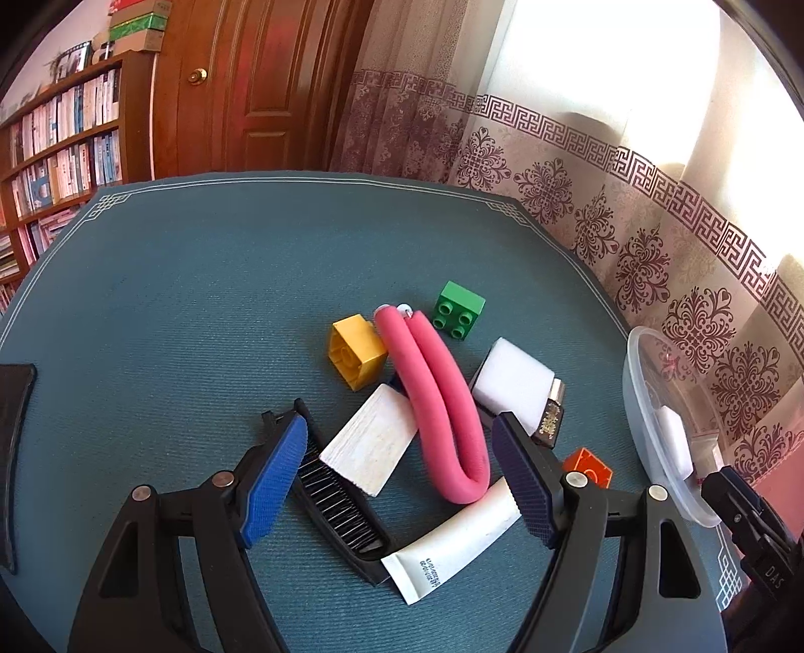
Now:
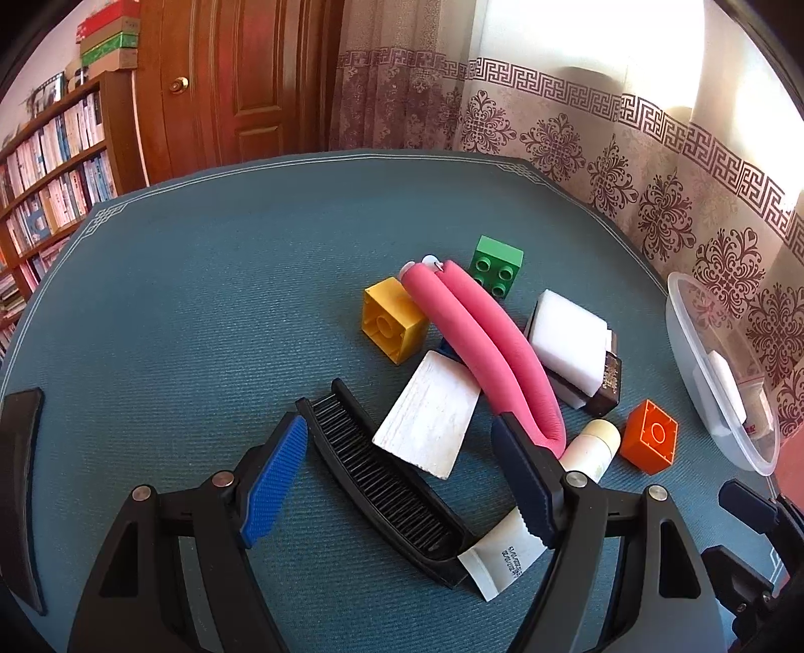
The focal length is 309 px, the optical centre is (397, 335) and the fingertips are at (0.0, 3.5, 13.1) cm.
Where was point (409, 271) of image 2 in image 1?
[381, 313]
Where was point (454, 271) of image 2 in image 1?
[419, 320]
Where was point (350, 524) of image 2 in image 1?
[296, 521]
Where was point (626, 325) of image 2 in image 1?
[582, 372]
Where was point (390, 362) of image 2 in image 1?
[348, 388]
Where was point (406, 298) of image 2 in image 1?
[370, 335]
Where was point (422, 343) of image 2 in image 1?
[378, 375]
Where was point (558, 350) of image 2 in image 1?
[500, 395]
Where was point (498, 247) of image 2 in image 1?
[462, 293]
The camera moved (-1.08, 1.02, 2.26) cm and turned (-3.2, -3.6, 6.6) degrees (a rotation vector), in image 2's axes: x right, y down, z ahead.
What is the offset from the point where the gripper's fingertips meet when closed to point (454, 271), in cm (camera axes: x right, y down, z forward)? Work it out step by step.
Match in image 1: (419, 320)
Lens distortion: small
With the camera's turn undone = (419, 320) rotated by (3.2, 3.6, -6.6) degrees = (436, 299)
Parallax in y = 299 - 271 = 28 px
Pixels from centre = 299 - 335 = -36 px
Depth = (focal length · move down - pixels from centre · move ahead) / parallax = (309 · 1.02 - (-36) · 2.26) / 28 = (315.18 - (-81.36)) / 28 = 396.54 / 28 = 14.2 cm
Right of the camera = (x - centre x) · depth / focal length = (454 - 397) · 14.2 / 309 = 2.6 cm
Down from the camera = (y - centre y) · depth / focal length = (271 - 335) · 14.2 / 309 = -2.9 cm
Offset = (right, down, depth) - fingertips = (2.6, -2.9, 14.2) - (0.0, 3.5, 13.1) = (2.6, -6.4, 1.1) cm
Would closing now pinch that exact spot? no
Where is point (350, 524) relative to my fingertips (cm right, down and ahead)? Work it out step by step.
Match in image 1: (296, 521)
Lens distortion: too large to triangulate
Estimated depth ≈ 10.9 cm
Right of the camera ≈ -1.9 cm
Down from the camera ≈ 7.8 cm
Offset = (right, down, depth) - fingertips = (-1.9, 7.8, 10.9) - (0.0, 3.5, 13.1) = (-1.9, 4.3, -2.2) cm
Would closing now pinch that exact spot? no
